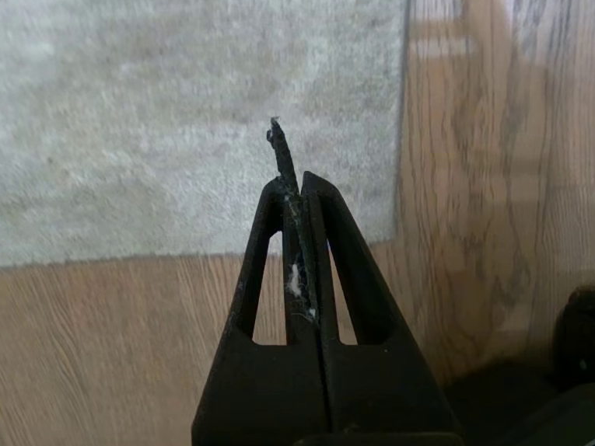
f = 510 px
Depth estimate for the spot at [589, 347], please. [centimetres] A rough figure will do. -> roughly 51 centimetres
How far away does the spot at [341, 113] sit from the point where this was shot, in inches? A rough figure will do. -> roughly 18 inches
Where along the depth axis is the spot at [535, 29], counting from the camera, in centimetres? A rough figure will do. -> roughly 46 centimetres
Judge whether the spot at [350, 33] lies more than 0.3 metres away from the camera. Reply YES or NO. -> YES
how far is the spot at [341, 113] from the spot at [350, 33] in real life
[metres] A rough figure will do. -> roughly 0.07 metres
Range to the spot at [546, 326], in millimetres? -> roughly 581 millimetres
